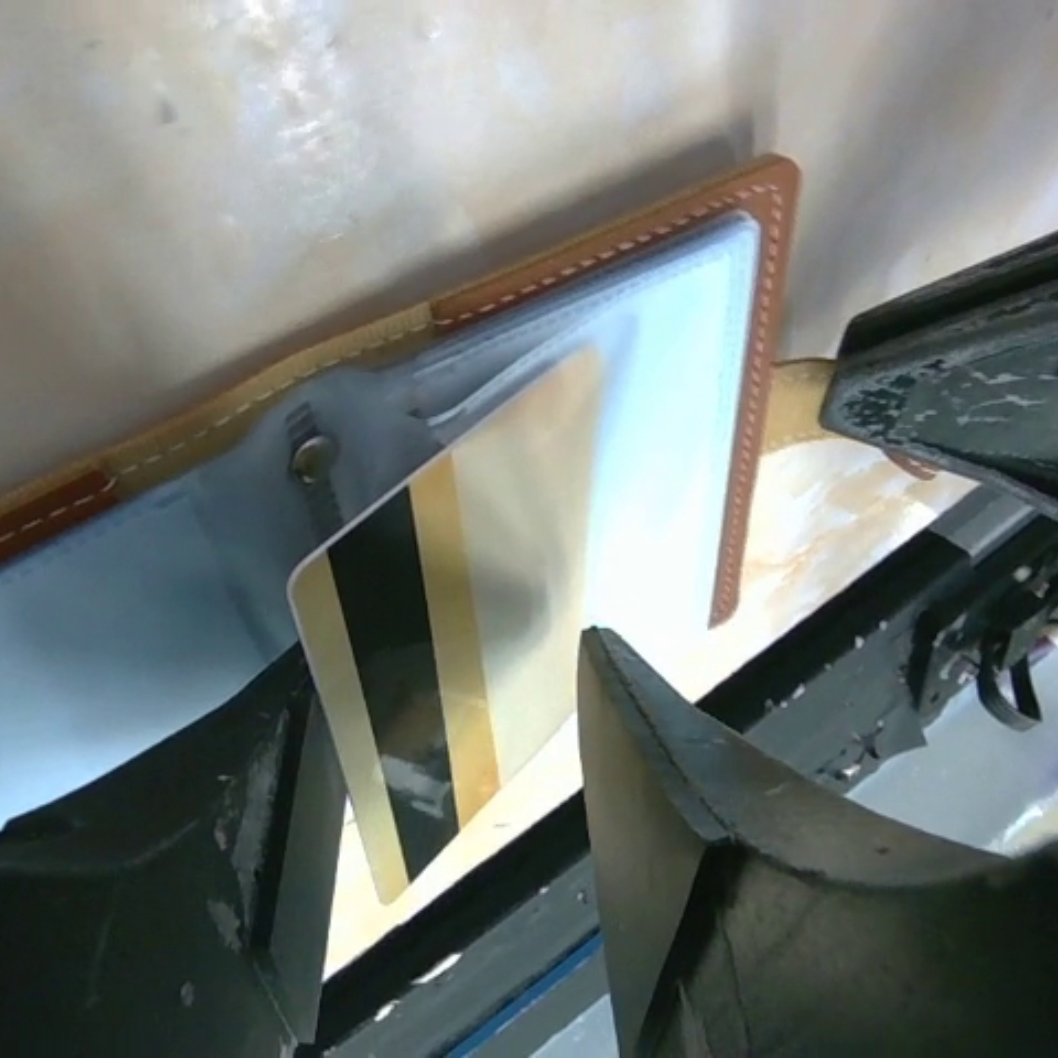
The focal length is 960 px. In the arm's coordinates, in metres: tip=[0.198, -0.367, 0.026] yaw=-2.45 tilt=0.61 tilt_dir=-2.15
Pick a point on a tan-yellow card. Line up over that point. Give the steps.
Tan-yellow card: pixel (463, 629)
Where the gripper would land: (458, 652)
Error right in the picture ≈ -0.003 m
Error up in the picture ≈ 0.013 m
Picture right, in the arm's axes = (cos(yaw), sin(yaw)) = (cos(-2.45), sin(-2.45)) = (-0.770, -0.638)
Picture up, in the arm's axes = (-sin(yaw), cos(yaw)) = (0.638, -0.770)
Move = error right * picture right + error up * picture up = -0.003 * (-0.770, -0.638) + 0.013 * (0.638, -0.770) = (0.011, -0.008) m
Goal = tip + move = (0.198, -0.367) + (0.011, -0.008) = (0.209, -0.375) m
Distance to move = sqrt(0.011^2 + (-0.008)^2) = 0.014 m
Lined up before the move (within 0.02 m)? 0.014 < 0.02, so yes
